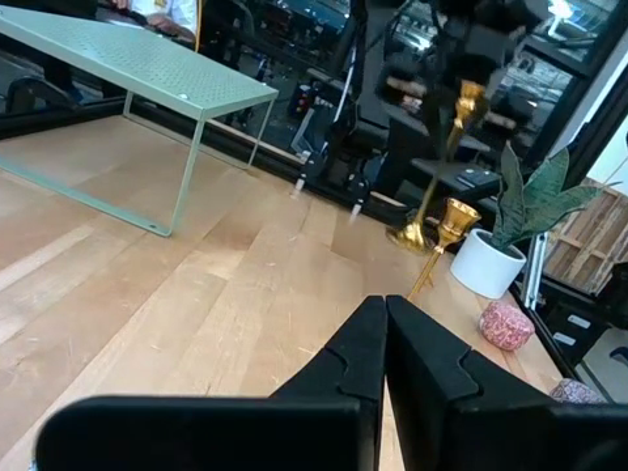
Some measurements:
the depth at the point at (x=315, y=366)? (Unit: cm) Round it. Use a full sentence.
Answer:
Looking through the camera, the point at (x=315, y=366) is about 7 cm away.
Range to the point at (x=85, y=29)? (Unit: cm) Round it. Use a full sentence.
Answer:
The distance from the camera to the point at (x=85, y=29) is 48 cm.
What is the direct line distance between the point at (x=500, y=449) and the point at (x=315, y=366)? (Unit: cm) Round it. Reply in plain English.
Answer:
Straight-line distance, the point at (x=500, y=449) to the point at (x=315, y=366): 3 cm.
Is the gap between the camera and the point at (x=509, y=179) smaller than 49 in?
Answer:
Yes
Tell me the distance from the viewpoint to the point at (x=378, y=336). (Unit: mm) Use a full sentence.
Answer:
In camera coordinates, the point at (x=378, y=336) has a depth of 79 mm.
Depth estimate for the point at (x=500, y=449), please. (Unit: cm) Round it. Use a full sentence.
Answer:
Measured from the camera, the point at (x=500, y=449) is 4 cm away.
